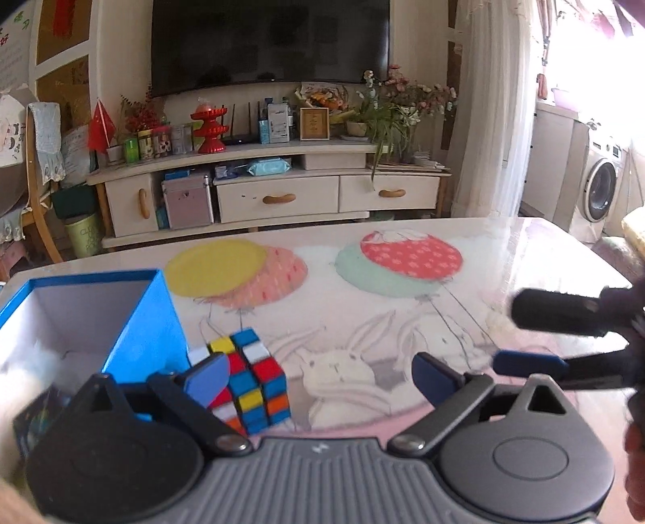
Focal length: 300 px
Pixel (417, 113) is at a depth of 128.5 cm.
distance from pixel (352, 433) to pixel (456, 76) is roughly 179.0 cm
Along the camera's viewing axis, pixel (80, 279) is 18.3 cm out.
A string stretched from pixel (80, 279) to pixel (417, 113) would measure 154.7 cm.
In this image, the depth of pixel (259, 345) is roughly 18.9 cm.
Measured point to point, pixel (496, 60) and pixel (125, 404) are 163.1 cm apart.
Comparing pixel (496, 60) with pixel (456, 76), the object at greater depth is pixel (456, 76).
